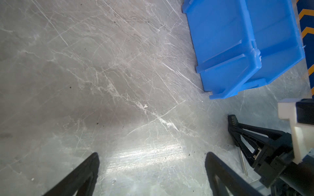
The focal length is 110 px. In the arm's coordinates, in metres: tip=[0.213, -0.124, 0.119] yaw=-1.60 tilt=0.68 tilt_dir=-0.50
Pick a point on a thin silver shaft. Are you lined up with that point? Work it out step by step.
Thin silver shaft: pixel (243, 162)
Where the gripper would land, going straight down: (131, 135)
Offset right in the picture ≈ 0.275 m
Offset up in the picture ≈ -0.080 m
Picture right, in the arm's axes = (cos(yaw), sin(yaw)) = (cos(-1.60), sin(-1.60)) = (-0.029, -1.000)
Picture up, in the arm's axes = (-sin(yaw), cos(yaw)) = (1.000, -0.029)
Move = offset right · picture right + offset up · picture up = 0.275 · (-0.029, -1.000) + (-0.080) · (1.000, -0.029) = (-0.088, -0.273) m
New position = tip + move = (0.213, -0.124) + (-0.088, -0.273) = (0.125, -0.397) m
Distance to move = √((-0.088)² + (-0.273)²) = 0.287 m
Lined up (within 0.02 m)? 0.287 ≥ 0.02, so no
